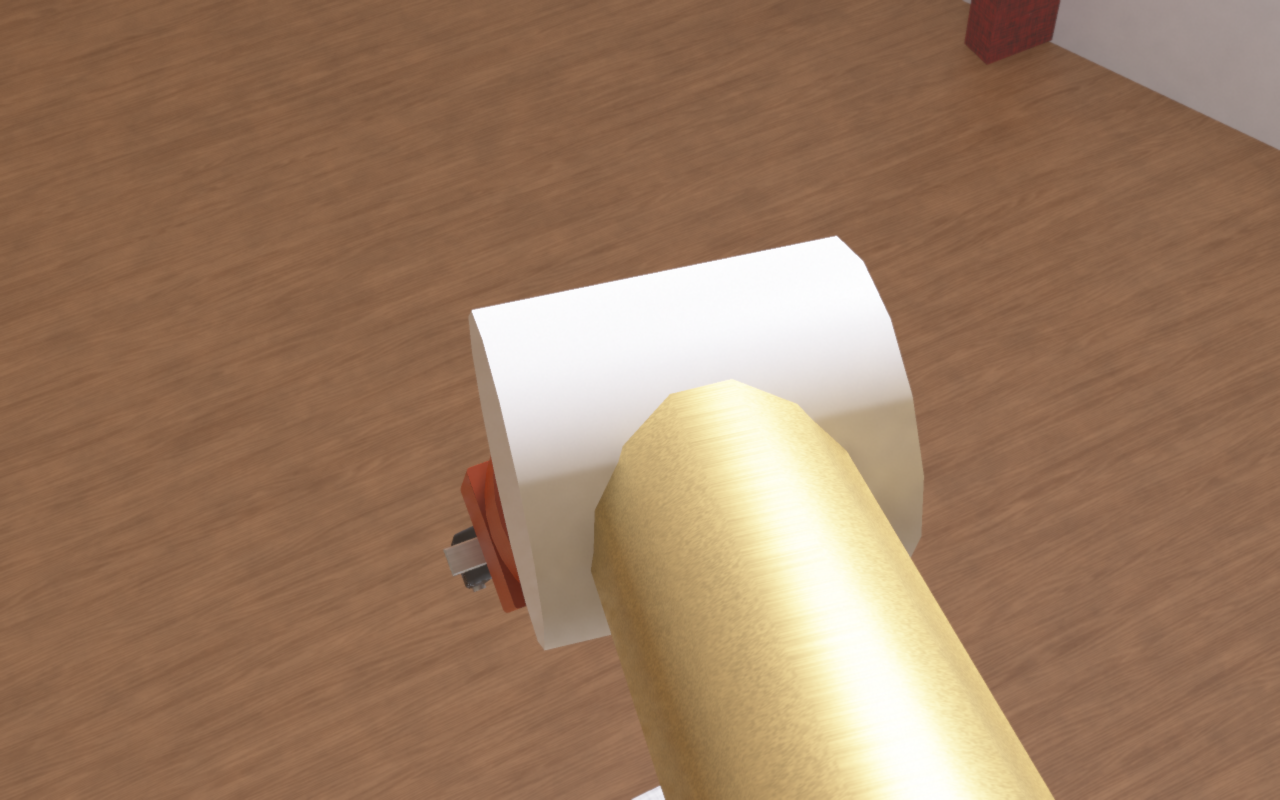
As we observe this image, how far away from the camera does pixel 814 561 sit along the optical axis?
26.3 centimetres

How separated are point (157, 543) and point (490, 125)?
0.806 m

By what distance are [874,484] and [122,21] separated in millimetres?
2499

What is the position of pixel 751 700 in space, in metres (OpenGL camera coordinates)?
(0.016, -0.044, -0.244)

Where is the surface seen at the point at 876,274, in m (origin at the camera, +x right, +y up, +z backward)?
(0.313, 0.166, -2.215)

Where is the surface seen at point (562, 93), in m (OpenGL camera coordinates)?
(-0.114, 0.450, -2.461)

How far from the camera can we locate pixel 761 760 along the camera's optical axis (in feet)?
0.769

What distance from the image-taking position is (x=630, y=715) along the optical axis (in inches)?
71.02

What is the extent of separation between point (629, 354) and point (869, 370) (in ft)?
0.148

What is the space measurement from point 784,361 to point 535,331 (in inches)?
1.85

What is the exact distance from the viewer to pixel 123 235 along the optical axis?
7.509ft

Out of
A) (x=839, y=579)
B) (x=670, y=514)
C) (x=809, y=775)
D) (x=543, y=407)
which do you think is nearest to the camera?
(x=809, y=775)

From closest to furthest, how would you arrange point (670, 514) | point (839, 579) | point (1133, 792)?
1. point (839, 579)
2. point (670, 514)
3. point (1133, 792)

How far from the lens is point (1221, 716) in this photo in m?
1.789

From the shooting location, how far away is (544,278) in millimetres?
2222

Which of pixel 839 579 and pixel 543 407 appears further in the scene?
pixel 543 407

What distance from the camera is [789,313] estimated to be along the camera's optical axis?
0.318 metres

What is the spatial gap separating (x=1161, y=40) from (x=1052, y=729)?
108.8 centimetres

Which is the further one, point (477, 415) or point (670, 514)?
point (477, 415)

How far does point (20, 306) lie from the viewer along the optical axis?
220.7cm

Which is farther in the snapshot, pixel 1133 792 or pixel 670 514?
pixel 1133 792

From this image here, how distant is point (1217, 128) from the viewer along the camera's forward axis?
7.823ft

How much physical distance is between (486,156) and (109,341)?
58.0cm
